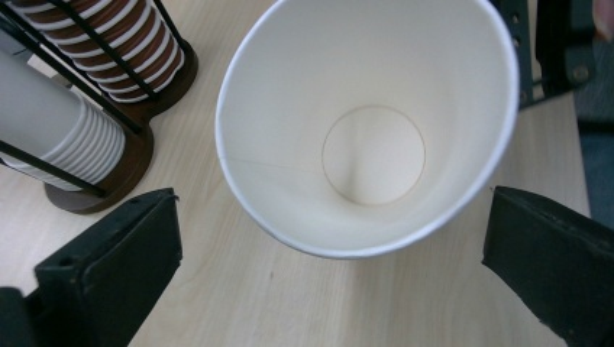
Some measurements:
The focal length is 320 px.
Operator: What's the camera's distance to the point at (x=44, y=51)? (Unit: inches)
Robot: 8.2 inches
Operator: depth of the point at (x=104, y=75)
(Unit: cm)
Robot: 27.4 centimetres
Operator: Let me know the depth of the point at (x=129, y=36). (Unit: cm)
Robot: 25.5 centimetres
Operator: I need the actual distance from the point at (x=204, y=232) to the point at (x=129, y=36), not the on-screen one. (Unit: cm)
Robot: 17.1 centimetres
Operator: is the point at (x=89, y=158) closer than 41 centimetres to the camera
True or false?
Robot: true
